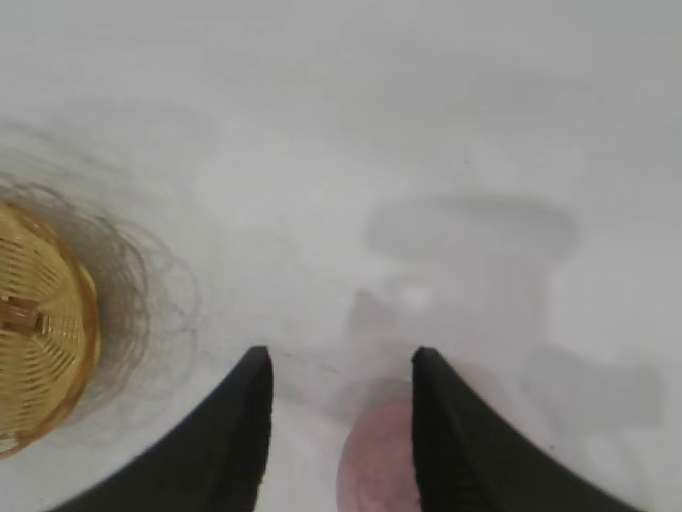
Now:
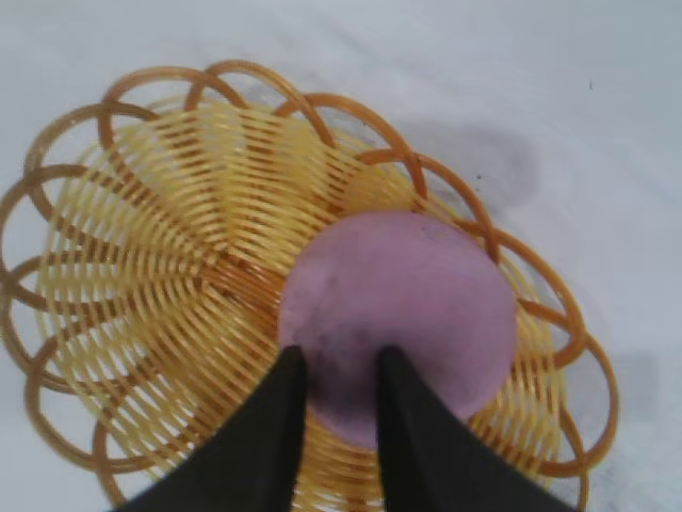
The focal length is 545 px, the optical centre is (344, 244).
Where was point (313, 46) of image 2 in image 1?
[1, 140]
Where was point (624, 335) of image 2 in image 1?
[213, 246]
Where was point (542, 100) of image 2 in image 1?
[129, 124]
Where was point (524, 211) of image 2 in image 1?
[138, 192]
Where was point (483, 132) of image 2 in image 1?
[103, 155]
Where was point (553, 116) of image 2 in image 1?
[137, 131]
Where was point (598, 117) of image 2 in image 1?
[161, 123]
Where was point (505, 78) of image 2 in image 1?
[106, 119]
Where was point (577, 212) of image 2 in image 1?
[166, 182]
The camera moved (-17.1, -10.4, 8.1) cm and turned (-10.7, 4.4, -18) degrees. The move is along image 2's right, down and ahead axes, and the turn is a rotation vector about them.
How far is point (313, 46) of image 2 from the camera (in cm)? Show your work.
Same point in image 1: (1, 140)
Lens distortion: small
With the camera's turn undone = (1, 140) rotated by (10.7, -4.4, 18) degrees = (-16, -103)
Disparity in x = -16 − 313 = -329 px
Pixels from centre = -16 − 344 = -360 px
Depth = (focal length × move right − pixels from centre × move ahead) / disparity = (545 × (-17.1) − (-360) × 8.1) / (-329) = (-9319.5 − (-2916)) / (-329) = -6403.5 / (-329) = 19.5 cm
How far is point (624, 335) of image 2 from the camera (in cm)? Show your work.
Same point in image 1: (213, 246)
Lens distortion: small
With the camera's turn undone = (213, 246) rotated by (10.7, -4.4, 18) degrees = (187, 94)
Disparity in x = 187 − 624 = -437 px
Pixels from centre = 187 − 344 = -157 px
Depth = (focal length × move right − pixels from centre × move ahead) / disparity = (545 × (-17.1) − (-157) × 8.1) / (-437) = (-9319.5 − (-1271.7)) / (-437) = -8047.8 / (-437) = 18.4 cm
